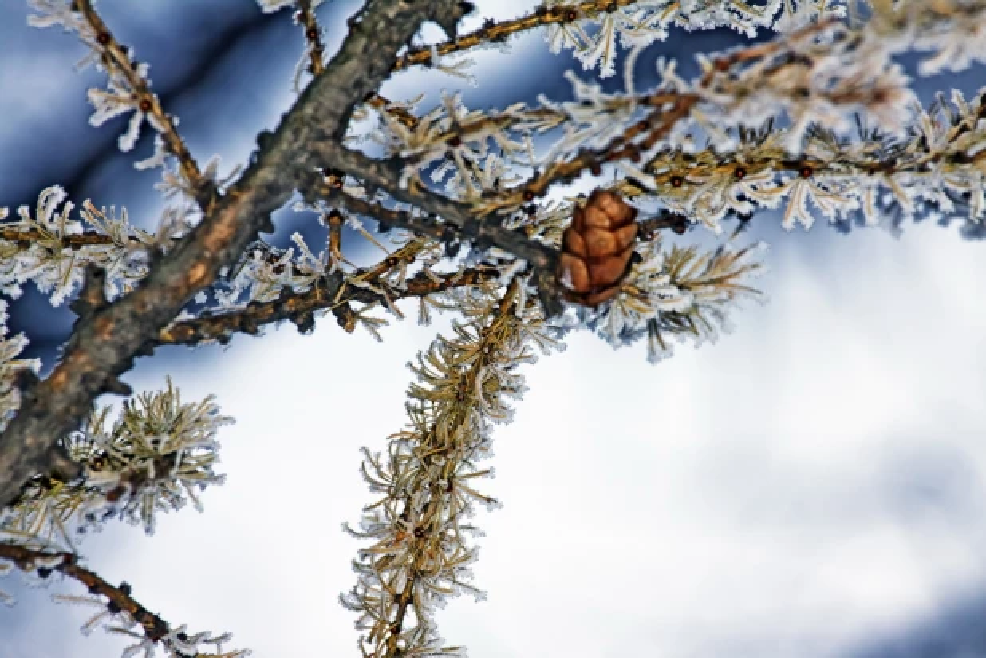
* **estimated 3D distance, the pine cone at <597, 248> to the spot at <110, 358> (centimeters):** 9.7
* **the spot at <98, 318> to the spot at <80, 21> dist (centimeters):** 5.7
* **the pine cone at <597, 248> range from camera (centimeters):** 19.7
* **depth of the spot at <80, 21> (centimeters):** 21.0
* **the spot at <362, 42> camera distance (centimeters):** 21.4
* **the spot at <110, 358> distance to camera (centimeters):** 21.3
